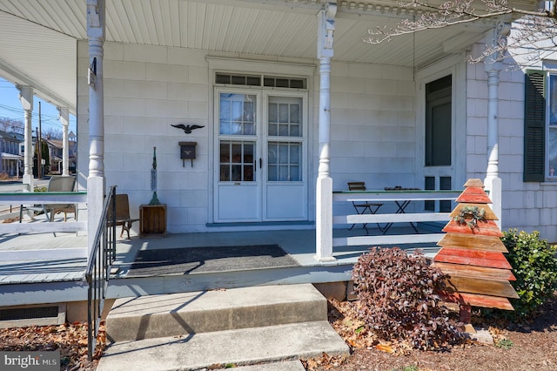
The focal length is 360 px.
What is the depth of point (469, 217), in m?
3.258
